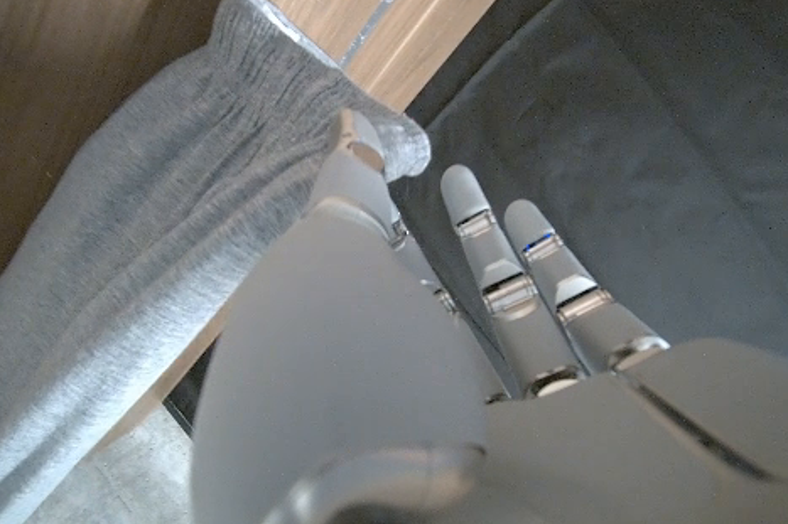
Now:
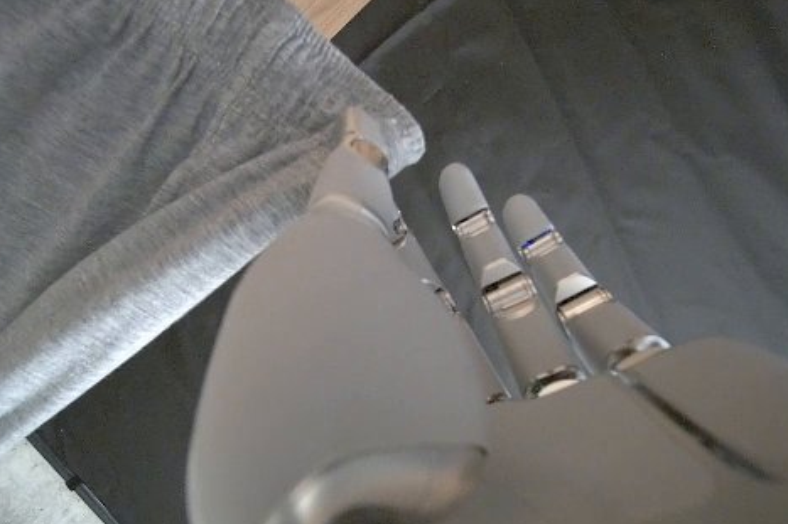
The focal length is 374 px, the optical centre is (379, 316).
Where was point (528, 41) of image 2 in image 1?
[619, 41]
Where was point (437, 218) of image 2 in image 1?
hidden
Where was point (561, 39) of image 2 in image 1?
[654, 32]
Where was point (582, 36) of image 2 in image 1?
[678, 24]
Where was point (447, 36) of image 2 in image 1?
[537, 55]
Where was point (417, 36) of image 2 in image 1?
[507, 61]
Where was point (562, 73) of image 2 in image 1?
[659, 63]
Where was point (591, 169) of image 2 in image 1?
[702, 149]
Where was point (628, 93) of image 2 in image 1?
[737, 67]
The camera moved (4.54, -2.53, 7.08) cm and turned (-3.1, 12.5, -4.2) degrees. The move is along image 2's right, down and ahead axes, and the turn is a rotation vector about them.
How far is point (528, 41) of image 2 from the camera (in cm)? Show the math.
Same point in image 1: (619, 41)
Lens distortion: small, but non-square pixels can throw off triangulation
Estimated depth ≈ 51.3 cm
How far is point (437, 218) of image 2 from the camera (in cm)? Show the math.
Same point in image 1: hidden, so can't triangulate
Estimated depth ≈ 58.3 cm
